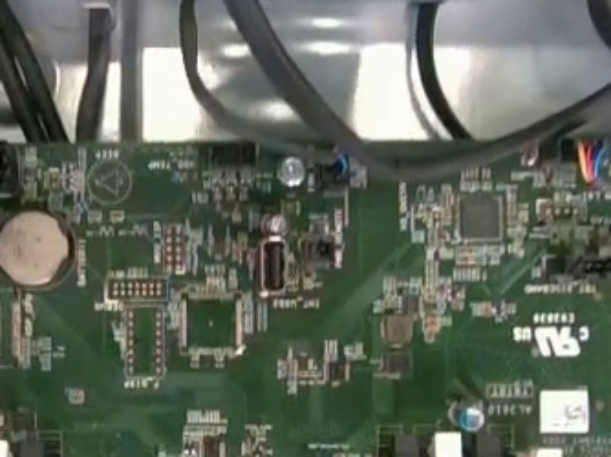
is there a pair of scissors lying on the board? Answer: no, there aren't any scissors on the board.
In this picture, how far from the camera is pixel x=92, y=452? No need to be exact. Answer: In this image, the depth of pixel x=92, y=452 is roughly 189 mm.
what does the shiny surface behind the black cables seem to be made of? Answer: bare silvery metal
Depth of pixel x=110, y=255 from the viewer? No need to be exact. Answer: Measured from the camera, pixel x=110, y=255 is 196 mm away.
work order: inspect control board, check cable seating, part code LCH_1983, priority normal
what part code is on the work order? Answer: the part code is LCH_1983.
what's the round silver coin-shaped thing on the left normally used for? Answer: it looks like a coin cell battery, which normally keeps a small amount of backup power going for things like a clock or saved settings.
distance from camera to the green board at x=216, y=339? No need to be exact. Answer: From the viewpoint of this photo, the green board at x=216, y=339 is 197 mm away.
